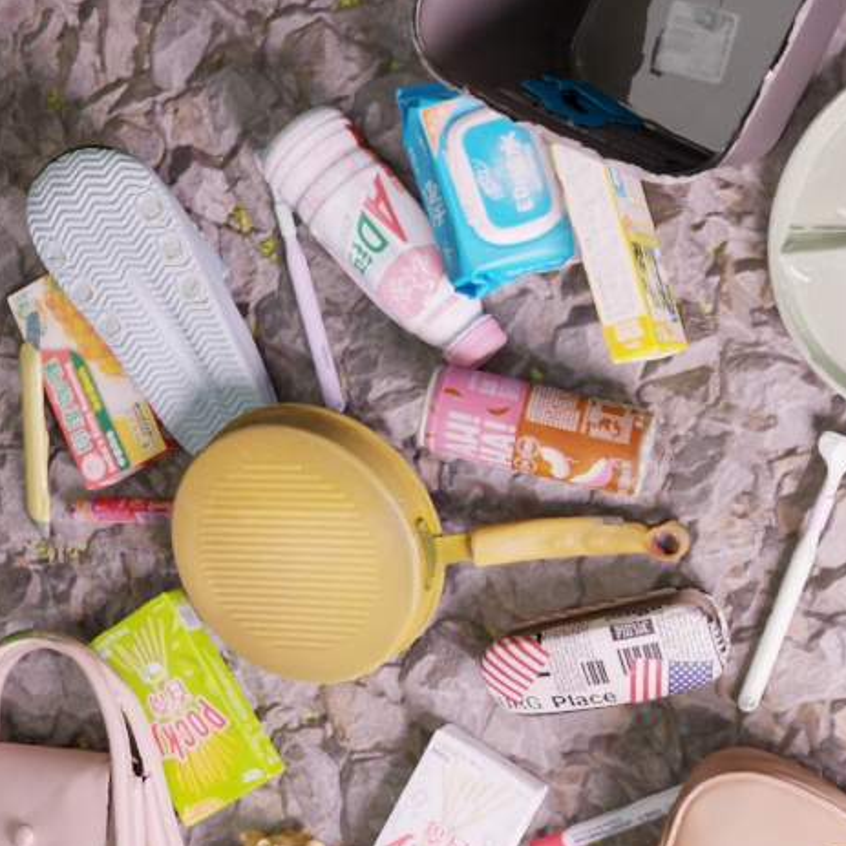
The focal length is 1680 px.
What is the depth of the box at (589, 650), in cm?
108.3
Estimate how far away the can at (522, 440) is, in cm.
107.2
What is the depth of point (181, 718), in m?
1.219
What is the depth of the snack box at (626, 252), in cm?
103.7
